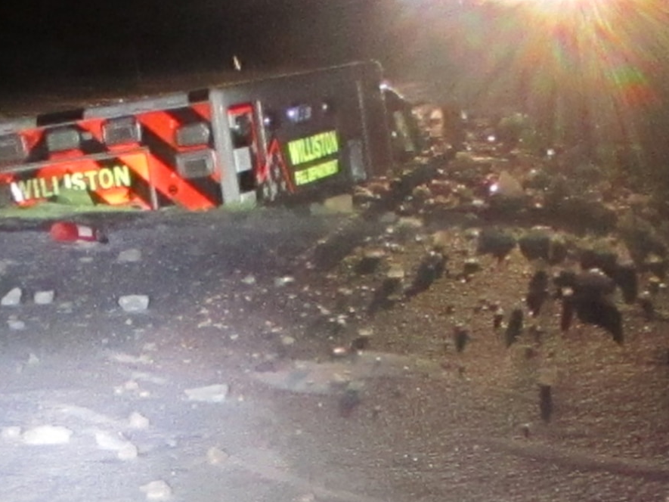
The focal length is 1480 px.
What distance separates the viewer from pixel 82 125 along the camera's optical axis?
883 cm

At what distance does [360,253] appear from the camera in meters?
8.31

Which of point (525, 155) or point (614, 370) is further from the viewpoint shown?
point (525, 155)

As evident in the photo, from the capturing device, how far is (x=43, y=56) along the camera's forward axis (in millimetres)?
25873

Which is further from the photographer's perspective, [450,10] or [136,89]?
[450,10]

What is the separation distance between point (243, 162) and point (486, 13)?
1689 cm

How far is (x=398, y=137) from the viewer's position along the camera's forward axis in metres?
11.3

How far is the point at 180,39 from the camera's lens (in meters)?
28.4

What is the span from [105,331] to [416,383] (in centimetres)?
156

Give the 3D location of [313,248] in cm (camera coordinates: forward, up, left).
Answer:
(844, 2, 12)

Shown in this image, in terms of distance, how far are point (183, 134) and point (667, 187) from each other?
3485mm

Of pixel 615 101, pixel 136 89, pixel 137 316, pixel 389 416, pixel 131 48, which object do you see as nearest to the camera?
pixel 389 416

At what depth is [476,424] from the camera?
19.2ft

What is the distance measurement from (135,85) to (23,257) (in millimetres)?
11422

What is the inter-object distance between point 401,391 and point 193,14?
30052 millimetres

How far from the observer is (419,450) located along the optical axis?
5.59m

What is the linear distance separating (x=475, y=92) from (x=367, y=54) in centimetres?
576

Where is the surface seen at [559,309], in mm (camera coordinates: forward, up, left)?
(7205, -278, -1079)

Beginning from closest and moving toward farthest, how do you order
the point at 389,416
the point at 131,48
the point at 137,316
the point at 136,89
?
the point at 389,416, the point at 137,316, the point at 136,89, the point at 131,48

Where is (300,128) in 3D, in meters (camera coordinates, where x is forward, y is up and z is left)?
(9.46, 0.78, 0.22)

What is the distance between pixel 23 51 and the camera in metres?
27.0

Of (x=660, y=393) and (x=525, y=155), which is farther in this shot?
(x=525, y=155)

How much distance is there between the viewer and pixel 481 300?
7.39m
